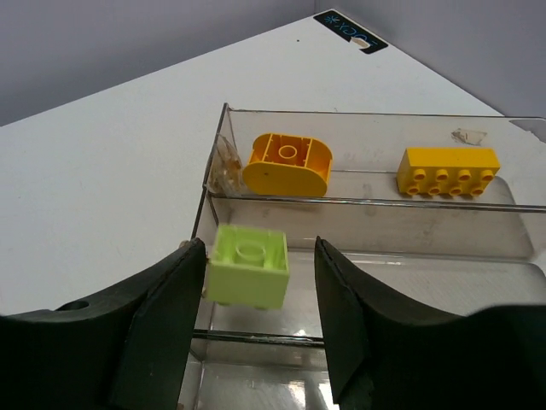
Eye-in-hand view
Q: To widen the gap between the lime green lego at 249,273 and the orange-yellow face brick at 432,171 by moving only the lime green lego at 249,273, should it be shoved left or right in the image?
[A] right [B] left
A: B
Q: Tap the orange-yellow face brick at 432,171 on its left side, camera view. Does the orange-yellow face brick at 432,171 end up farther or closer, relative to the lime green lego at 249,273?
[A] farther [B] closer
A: A
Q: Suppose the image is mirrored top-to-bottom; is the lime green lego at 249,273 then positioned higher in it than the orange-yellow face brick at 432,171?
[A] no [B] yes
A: B
